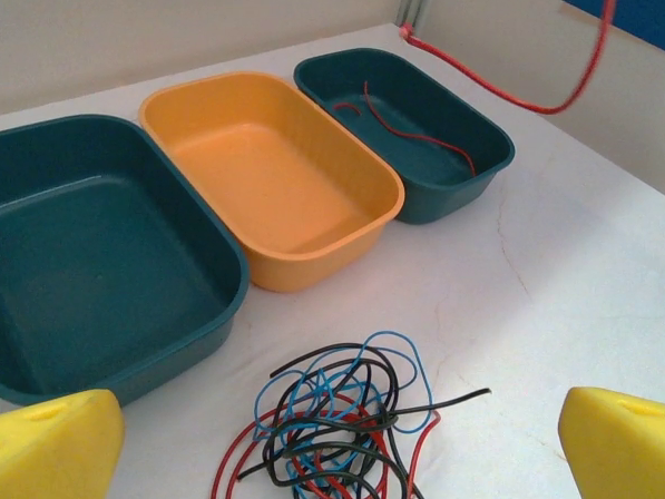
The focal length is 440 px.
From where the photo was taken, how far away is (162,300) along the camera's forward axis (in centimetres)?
34.4

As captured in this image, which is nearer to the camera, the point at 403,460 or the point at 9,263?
the point at 403,460

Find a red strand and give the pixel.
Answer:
(420, 136)

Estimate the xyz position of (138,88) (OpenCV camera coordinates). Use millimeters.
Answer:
(-231, -192, 518)

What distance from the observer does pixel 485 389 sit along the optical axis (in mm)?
341

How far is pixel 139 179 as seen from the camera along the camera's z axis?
40.4 centimetres

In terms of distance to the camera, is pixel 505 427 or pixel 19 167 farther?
pixel 19 167

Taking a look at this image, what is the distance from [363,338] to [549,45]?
1.893 feet

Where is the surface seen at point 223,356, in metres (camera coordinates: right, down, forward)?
(-0.081, 0.080, 0.326)

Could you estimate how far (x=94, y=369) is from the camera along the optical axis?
301 millimetres

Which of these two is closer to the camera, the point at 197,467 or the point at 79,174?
the point at 197,467

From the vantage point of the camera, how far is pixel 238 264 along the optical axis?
30.5 centimetres

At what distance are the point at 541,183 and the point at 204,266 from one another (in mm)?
420

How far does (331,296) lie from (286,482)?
6.18 inches

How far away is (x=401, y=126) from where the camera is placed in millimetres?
559

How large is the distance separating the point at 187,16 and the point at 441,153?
1.154 ft

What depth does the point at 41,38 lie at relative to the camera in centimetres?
44.0

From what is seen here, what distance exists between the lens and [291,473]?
0.895 feet
